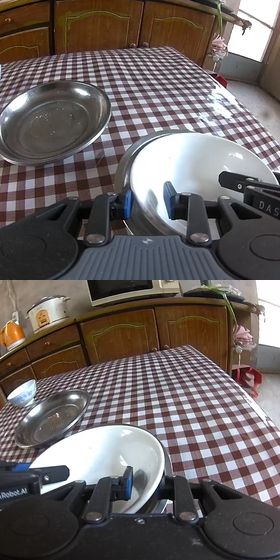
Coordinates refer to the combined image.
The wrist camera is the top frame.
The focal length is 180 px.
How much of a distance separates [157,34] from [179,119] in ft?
1.902

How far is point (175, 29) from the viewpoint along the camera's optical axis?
2.297 feet

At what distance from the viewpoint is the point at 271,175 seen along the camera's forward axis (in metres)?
0.146

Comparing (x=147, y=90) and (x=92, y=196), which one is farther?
(x=147, y=90)

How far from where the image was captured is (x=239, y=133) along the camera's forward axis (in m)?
0.330

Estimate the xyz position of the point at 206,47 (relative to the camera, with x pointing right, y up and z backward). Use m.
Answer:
(0.349, 0.495, -0.797)

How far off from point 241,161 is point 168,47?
2.196 ft

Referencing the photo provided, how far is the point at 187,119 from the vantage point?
33.7cm

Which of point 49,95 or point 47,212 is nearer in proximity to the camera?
point 47,212

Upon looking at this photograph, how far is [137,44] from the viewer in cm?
72.3

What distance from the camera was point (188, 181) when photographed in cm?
18.6

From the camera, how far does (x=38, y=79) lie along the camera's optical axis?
0.392 metres

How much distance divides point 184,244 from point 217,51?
121.9 centimetres

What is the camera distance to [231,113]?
0.379m

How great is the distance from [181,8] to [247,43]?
144.6 centimetres

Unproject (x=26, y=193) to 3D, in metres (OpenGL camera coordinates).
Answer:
(-0.153, -0.069, -0.193)

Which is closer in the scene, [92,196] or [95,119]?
[92,196]
